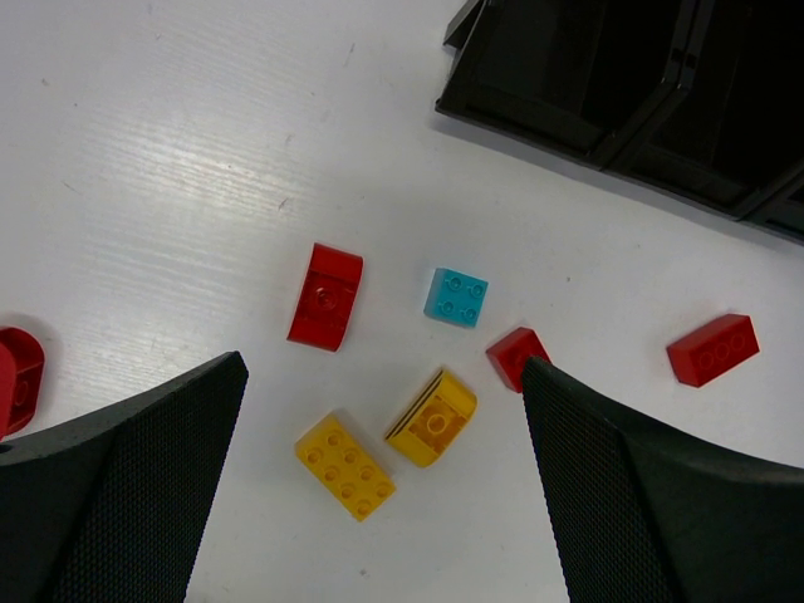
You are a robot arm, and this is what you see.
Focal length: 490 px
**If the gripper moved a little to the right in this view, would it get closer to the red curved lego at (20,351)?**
No

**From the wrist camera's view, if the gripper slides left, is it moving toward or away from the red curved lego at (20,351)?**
Toward

